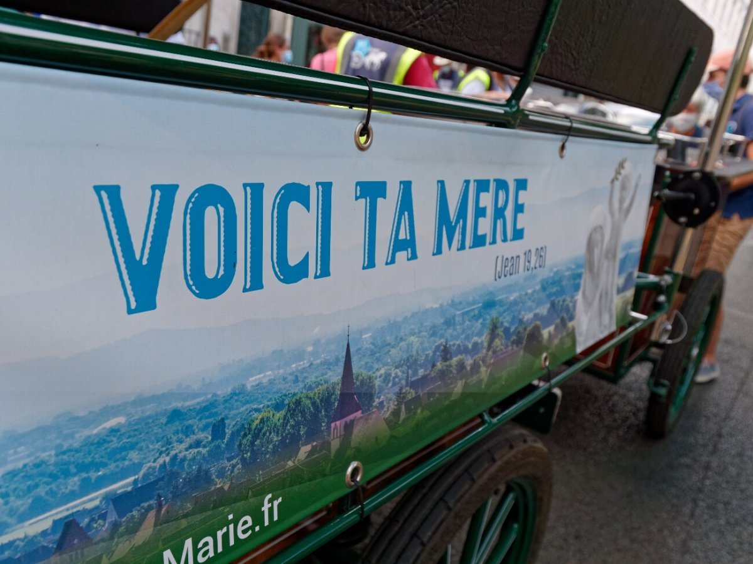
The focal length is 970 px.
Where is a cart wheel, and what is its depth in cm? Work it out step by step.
Pixel: (684, 354)
Opposite edges: (654, 435), (714, 270)
Span in pixels = sqrt((714 - 654)^2 + (435 - 270)^2) = 176 px
Physical span: about 54.0 cm
Distance from the camera = focal length * physical span / span in pixels = 970 * 54.0 / 176 = 297.6 cm
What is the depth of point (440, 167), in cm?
145.3
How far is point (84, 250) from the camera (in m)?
1.11
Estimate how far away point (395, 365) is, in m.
1.46
